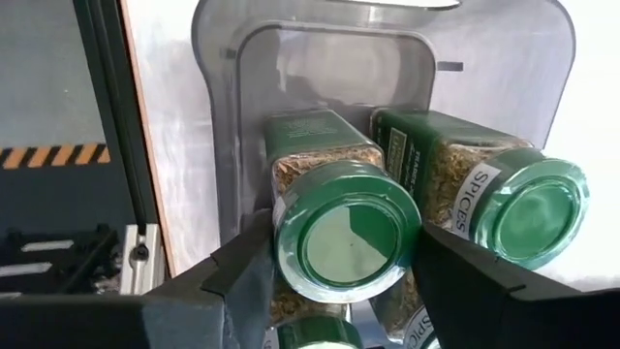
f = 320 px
nearer to end effector the grey tray located at (223, 107) vs the green-capped spice jar located at (484, 194):
the green-capped spice jar
